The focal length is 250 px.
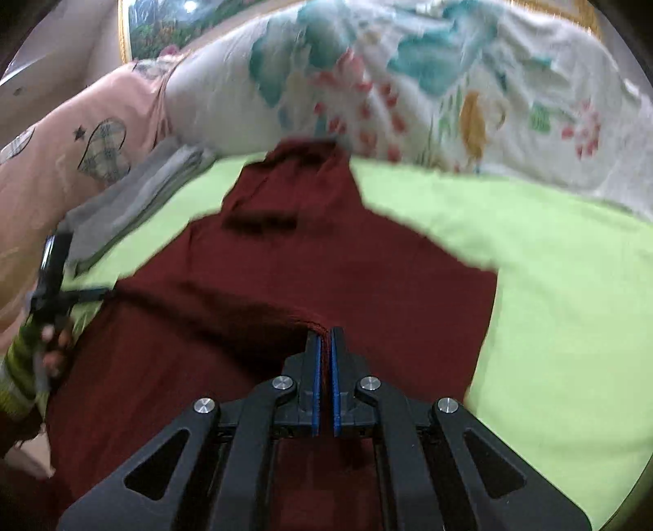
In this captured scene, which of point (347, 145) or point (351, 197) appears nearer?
point (351, 197)

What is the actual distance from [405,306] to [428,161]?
0.308 metres

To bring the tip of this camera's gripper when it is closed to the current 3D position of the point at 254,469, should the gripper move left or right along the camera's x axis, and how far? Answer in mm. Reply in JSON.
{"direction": "left", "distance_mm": 17}

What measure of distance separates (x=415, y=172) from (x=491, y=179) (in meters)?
0.144

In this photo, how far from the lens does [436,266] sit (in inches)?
9.81

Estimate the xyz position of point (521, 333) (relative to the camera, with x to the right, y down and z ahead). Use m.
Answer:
(0.182, 0.057, 0.173)

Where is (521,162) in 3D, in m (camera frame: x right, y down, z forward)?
(0.347, -0.188, 0.307)

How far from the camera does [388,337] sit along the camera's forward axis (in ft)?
0.664

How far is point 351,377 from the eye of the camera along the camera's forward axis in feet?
0.277

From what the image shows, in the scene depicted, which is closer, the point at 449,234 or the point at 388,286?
the point at 388,286

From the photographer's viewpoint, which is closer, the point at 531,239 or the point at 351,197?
the point at 531,239

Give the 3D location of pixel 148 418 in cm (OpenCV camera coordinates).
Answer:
(-16.1, 13.6, 16.2)

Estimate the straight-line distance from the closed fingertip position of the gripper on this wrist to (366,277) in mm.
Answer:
136

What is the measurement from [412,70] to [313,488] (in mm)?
552

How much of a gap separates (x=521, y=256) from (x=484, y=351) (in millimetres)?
137

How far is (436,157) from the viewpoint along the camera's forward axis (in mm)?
382

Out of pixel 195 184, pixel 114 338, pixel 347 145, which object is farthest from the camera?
pixel 195 184

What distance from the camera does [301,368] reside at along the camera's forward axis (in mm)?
90

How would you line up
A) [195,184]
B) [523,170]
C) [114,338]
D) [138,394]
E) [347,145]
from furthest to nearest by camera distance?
[195,184], [347,145], [523,170], [114,338], [138,394]

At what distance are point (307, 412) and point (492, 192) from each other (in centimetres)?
42.0

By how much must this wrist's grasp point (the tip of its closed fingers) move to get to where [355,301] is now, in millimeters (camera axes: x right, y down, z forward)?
(30, -8, 108)

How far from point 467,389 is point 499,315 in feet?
0.284

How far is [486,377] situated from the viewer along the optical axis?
0.518ft

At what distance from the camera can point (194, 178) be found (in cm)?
55.9

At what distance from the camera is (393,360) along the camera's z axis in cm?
18.5

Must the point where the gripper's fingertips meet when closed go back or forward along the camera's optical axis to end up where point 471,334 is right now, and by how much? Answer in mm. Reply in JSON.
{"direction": "forward", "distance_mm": 55}

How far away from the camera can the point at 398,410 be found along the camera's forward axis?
65 mm
